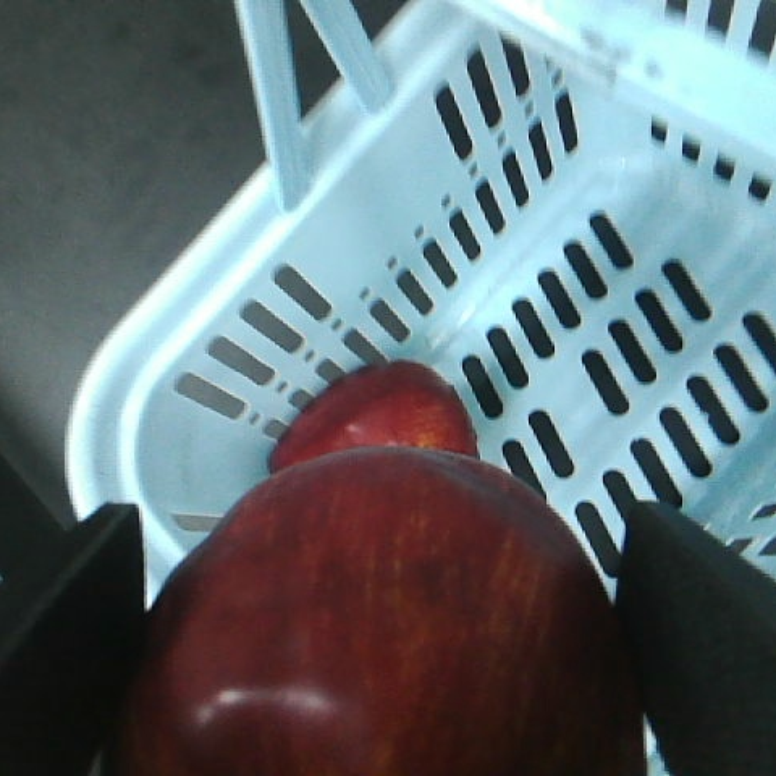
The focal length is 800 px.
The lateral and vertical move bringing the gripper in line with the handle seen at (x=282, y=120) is 0.03 m to the left and 0.05 m up.
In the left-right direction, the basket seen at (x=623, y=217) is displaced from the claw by 0.11 m to the right.
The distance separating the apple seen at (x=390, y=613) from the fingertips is 0.03 m.
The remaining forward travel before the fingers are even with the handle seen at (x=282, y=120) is 0.13 m.
